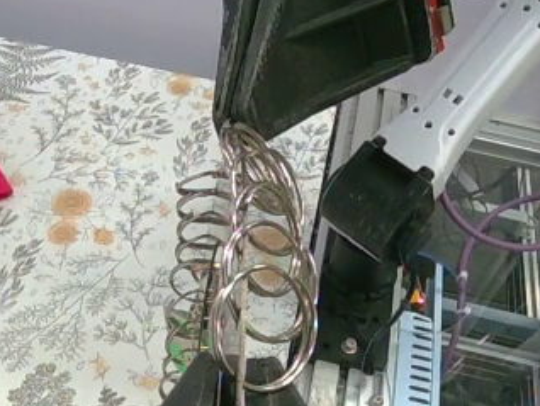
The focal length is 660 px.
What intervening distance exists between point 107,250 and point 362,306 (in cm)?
24.5

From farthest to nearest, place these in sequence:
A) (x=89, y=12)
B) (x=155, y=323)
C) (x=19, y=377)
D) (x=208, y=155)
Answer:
(x=89, y=12) > (x=208, y=155) > (x=155, y=323) > (x=19, y=377)

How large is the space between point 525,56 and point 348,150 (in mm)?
267

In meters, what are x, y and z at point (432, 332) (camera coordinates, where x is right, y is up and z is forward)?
(0.150, -0.120, 0.607)

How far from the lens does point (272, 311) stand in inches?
23.40

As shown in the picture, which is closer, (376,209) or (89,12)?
(376,209)

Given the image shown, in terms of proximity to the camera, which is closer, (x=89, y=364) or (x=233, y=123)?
(x=233, y=123)

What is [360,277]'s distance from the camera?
588 mm

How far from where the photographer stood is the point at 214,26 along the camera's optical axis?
83.4cm

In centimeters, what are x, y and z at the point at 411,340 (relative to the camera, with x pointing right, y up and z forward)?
(12.9, -12.6, 59.8)

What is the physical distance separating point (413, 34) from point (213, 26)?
635mm

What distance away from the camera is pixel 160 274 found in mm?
612

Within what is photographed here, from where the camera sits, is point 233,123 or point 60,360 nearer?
point 233,123

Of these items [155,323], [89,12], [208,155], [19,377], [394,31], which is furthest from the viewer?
[89,12]

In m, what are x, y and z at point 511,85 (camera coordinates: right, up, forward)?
(0.190, 0.091, 0.542)

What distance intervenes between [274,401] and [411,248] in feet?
1.433

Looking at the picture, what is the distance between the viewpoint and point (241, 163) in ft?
0.600

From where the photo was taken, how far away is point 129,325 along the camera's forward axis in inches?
22.40

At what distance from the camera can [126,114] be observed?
30.17 inches

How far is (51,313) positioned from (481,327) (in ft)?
1.298

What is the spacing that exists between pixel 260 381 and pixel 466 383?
504 mm

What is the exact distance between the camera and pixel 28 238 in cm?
62.1

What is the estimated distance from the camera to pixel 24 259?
60.4cm
